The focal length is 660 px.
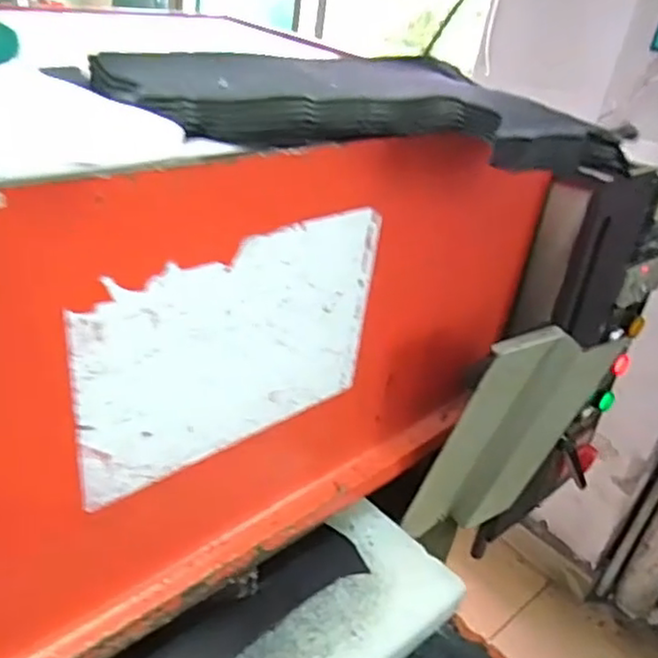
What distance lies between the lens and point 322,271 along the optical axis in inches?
19.24

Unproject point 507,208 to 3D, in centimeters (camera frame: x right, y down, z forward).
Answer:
(16.4, -11.1, 61.0)

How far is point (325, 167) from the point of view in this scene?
440 millimetres

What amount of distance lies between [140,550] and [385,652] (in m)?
0.223

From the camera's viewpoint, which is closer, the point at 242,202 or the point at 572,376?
the point at 242,202

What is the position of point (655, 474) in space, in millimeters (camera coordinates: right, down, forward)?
(837, 373, 1699)

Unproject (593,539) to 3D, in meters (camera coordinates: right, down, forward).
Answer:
(0.741, 0.588, 1.855)

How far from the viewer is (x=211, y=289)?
420 millimetres

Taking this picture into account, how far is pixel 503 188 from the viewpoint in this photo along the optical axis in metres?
0.588

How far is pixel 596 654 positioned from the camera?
1.838 meters

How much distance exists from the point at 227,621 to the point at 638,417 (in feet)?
4.629

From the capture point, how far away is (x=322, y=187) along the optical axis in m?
0.447

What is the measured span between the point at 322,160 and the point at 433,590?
0.399 metres

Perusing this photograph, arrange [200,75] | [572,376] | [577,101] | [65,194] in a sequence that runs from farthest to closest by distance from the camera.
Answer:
1. [577,101]
2. [572,376]
3. [200,75]
4. [65,194]

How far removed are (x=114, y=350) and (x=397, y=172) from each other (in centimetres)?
23.9

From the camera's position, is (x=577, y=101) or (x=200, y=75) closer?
(x=200, y=75)

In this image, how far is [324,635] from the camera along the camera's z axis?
1.831ft

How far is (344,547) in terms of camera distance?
2.084 feet

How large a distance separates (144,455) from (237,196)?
0.184 meters

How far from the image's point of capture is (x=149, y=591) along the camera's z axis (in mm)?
495

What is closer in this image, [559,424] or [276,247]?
[276,247]

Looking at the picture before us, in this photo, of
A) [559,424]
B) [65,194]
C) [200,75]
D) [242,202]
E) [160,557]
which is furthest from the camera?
[559,424]

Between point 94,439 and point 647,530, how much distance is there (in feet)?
5.742
